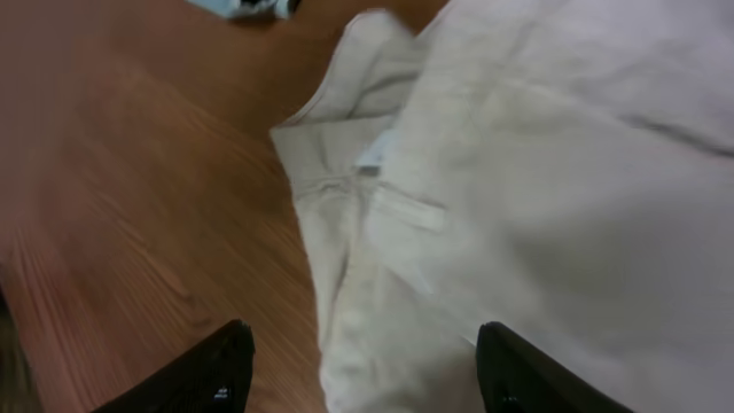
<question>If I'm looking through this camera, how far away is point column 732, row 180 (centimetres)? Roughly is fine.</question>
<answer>18 cm</answer>
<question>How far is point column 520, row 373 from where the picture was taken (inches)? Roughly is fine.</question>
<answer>3 in</answer>
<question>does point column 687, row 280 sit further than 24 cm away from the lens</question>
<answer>nope</answer>
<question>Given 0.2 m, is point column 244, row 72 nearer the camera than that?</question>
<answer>nope</answer>
